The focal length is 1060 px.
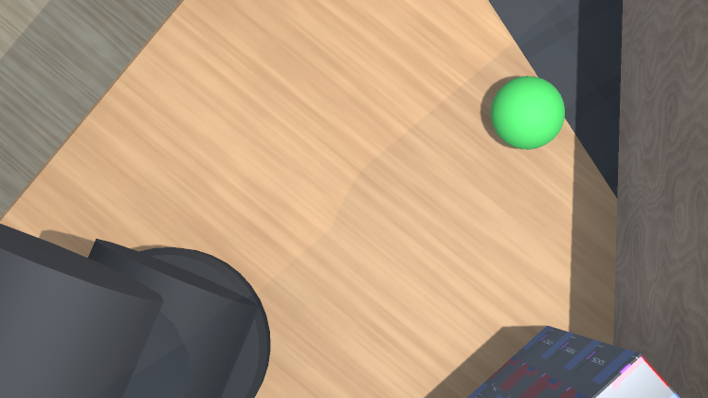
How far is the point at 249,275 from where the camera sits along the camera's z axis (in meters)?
0.59

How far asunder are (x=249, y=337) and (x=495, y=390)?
0.428 ft

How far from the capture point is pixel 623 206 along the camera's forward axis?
1.915 feet

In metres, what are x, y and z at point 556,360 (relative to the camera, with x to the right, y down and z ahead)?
(0.096, 0.076, 0.503)

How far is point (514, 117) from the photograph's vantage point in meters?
0.56

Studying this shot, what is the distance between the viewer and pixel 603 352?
451mm

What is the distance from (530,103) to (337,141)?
11.0 centimetres

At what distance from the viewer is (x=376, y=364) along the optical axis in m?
0.59

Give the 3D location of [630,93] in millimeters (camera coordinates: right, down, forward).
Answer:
(150, -57, 578)

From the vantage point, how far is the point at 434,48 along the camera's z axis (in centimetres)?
60.1

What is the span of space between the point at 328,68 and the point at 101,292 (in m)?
0.32

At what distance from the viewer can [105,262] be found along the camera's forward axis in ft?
1.49

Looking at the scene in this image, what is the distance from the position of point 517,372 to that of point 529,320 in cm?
5.4

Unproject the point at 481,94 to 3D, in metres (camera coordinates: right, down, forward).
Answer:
(0.072, -0.059, 0.600)

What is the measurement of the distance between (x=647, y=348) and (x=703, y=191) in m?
0.10

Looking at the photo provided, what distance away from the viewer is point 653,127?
20.98 inches

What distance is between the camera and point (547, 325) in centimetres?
59.1
